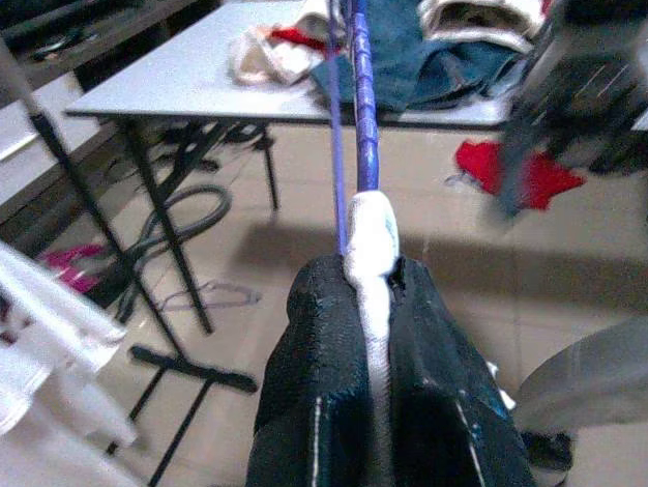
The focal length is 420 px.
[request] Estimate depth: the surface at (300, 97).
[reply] 26.1 in
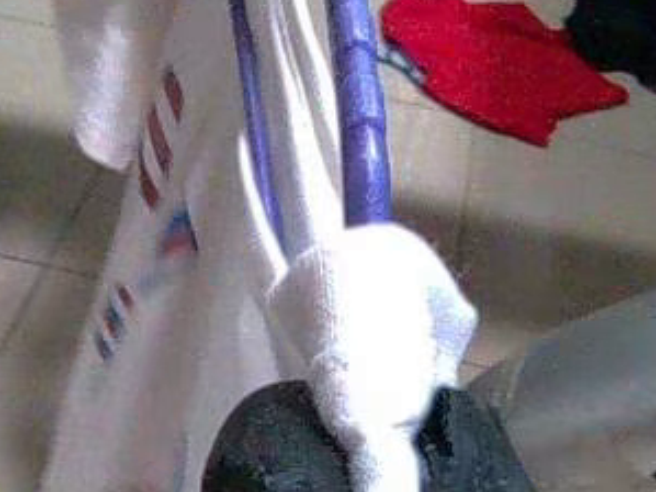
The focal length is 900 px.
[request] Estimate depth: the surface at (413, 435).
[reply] 2.9 in
